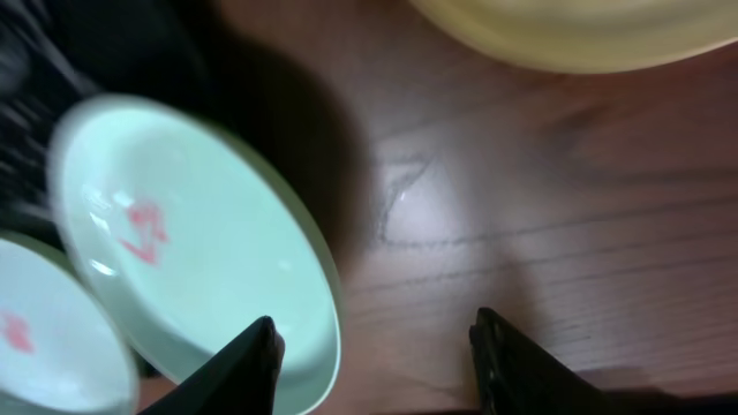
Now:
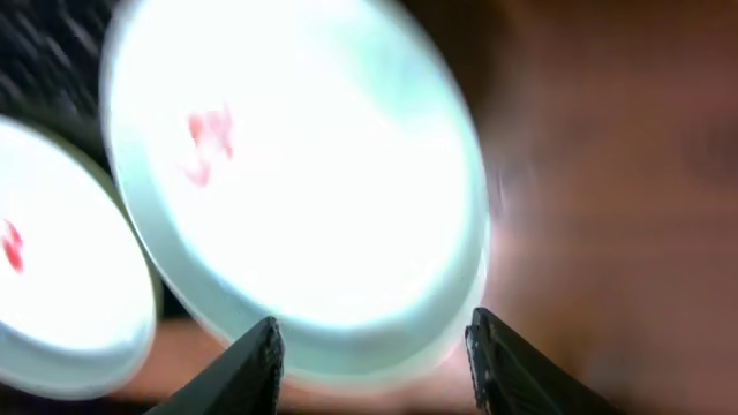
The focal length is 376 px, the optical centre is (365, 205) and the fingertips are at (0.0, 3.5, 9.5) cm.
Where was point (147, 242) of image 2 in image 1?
[115, 313]
